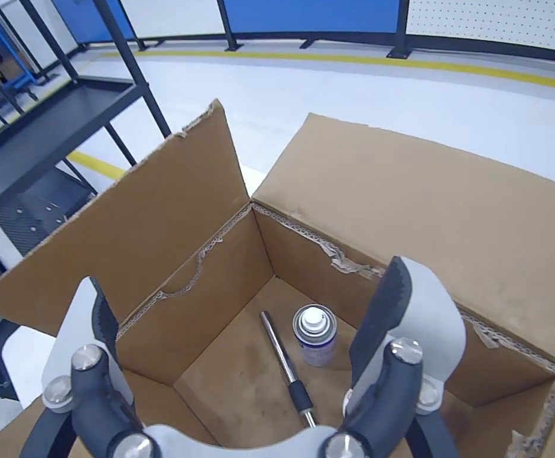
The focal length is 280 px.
- Which is nearer in depth, the surface at (496, 113) or the surface at (105, 440)?
- the surface at (105, 440)
- Which is nearer in depth, the surface at (341, 263) or the surface at (370, 134)?
- the surface at (341, 263)
- Which is nearer in depth, the surface at (216, 94) or the surface at (509, 395)?
- the surface at (509, 395)
- Work out how far the surface at (79, 155) is from the camera's viewpoint.
- 1935 mm
- What is the distance between the surface at (105, 440) and the surface at (216, 94), measured point to point?
- 2335 mm
